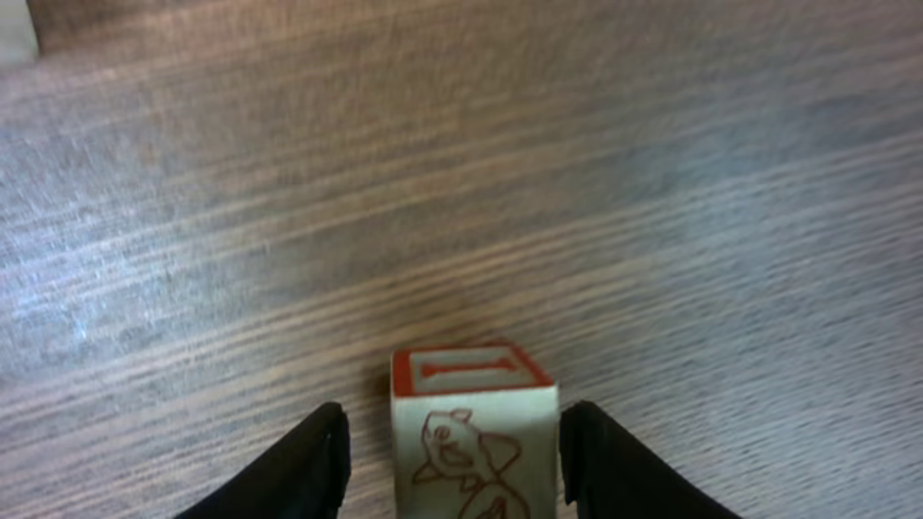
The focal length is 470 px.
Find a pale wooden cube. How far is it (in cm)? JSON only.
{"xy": [472, 394], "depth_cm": 8.0}
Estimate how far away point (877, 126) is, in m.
0.119
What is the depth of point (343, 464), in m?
0.091
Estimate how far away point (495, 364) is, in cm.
9.6
